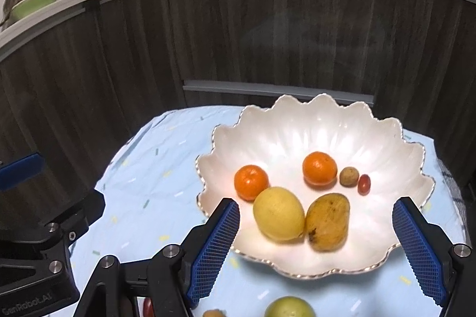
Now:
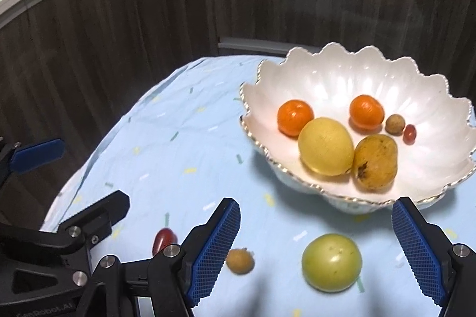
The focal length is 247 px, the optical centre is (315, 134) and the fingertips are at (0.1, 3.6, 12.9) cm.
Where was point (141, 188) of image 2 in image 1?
[124, 256]
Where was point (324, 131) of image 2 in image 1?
[273, 204]
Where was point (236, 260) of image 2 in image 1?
out of view
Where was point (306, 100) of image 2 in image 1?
[260, 162]
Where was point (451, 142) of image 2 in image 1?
[405, 189]
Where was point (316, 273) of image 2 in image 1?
out of view
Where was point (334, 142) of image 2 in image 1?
[282, 214]
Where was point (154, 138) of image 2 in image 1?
[128, 206]
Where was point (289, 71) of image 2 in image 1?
[243, 131]
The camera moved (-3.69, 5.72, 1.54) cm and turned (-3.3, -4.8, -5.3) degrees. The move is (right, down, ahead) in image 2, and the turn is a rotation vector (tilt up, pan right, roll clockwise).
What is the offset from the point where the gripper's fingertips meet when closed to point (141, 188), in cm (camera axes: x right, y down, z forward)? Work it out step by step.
Same point in image 1: (124, 256)
Lens distortion: too large to triangulate
Estimated depth ≈ 22.5 cm
Right of the camera ≈ -19.8 cm
Down from the camera ≈ 6.1 cm
From the fingertips = (right, down, depth) − fingertips = (-19.8, 6.1, 22.5) − (0.1, 3.6, 12.9) = (-19.9, 2.5, 9.6) cm
Would the fingertips close on that exact spot? no
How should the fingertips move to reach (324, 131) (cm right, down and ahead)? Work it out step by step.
Same point in image 1: (273, 204)
Lens distortion: small
Corrected for the turn = (273, 204) rotated by (3.3, 4.8, 5.3) degrees = (289, 185)
Disparity in y = 185 − 131 = 54 px
Pixels from centre = 185 − 134 = 51 px
Depth = (focal length × move down − pixels from centre × move ahead) ÷ disparity = (247 × 5.72 − 51 × 1.54) ÷ 54 = (1412.84 − 78.54) ÷ 54 = 1334.3 ÷ 54 = 24.7 cm
Right of the camera = (x − centre x) × depth ÷ focal length = (324 − 315) × 24.7 ÷ 247 = 0.9 cm
Down from the camera = (y − centre y) × depth ÷ focal length = (131 − 134) × 24.7 ÷ 247 = -0.3 cm
From the fingertips = (right, down, depth) − fingertips = (0.9, -0.3, 24.7) − (0.1, 3.6, 12.9) = (0.8, -3.9, 11.8) cm
Would the fingertips close on that exact spot? no
